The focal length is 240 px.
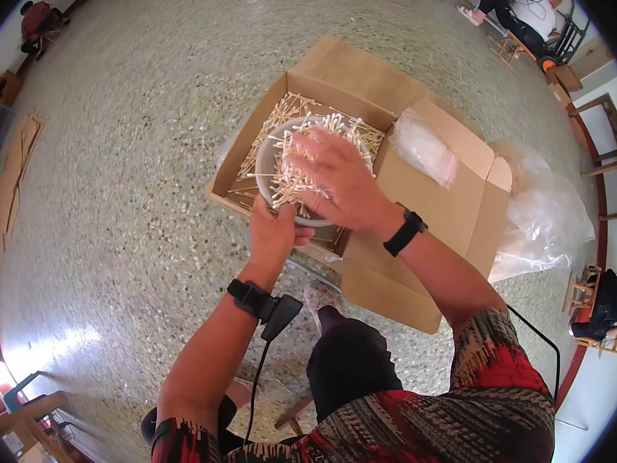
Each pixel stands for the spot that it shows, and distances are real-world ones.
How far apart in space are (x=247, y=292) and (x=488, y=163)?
0.573 m

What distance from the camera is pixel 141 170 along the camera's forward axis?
72.1cm

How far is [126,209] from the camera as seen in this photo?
0.703m

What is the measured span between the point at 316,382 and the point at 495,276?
20.79 inches

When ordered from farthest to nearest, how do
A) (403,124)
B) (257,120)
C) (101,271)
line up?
(101,271) → (257,120) → (403,124)

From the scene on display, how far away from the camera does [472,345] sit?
0.682 ft

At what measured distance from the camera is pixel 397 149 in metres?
0.415

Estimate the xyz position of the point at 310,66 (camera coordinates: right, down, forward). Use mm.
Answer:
(10, -442, 523)

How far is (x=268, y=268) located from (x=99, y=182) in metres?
0.960

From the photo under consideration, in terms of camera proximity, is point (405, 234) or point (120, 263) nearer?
point (405, 234)

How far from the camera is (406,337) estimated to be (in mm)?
755

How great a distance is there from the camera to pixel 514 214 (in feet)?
1.352

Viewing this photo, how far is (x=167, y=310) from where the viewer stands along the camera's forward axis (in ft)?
2.284

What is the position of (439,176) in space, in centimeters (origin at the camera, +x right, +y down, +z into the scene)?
(26.6, -11.2, 41.8)

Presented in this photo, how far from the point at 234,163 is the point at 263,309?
30.6 centimetres

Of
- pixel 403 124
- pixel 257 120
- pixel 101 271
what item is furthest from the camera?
pixel 101 271

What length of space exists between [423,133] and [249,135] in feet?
1.198

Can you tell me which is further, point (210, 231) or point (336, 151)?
point (210, 231)

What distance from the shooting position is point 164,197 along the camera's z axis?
722 millimetres

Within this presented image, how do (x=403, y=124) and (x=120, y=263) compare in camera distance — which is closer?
(x=403, y=124)

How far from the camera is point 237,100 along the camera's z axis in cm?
77.1

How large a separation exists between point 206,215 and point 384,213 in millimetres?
612

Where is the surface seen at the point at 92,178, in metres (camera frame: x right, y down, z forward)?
(-0.944, -0.240, 0.694)
